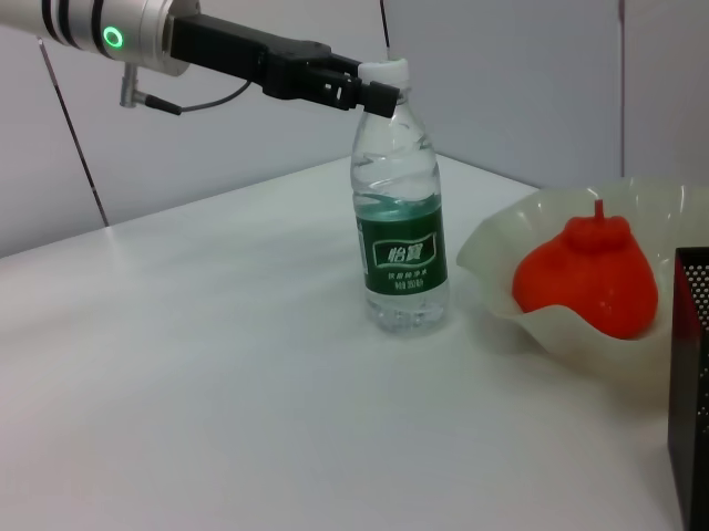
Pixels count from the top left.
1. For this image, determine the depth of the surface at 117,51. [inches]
17.2in
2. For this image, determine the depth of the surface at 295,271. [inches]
23.6in
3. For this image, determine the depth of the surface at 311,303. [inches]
21.2in
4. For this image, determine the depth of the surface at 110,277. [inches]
25.8in
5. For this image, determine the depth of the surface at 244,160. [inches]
33.7in
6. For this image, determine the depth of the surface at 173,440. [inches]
16.1in
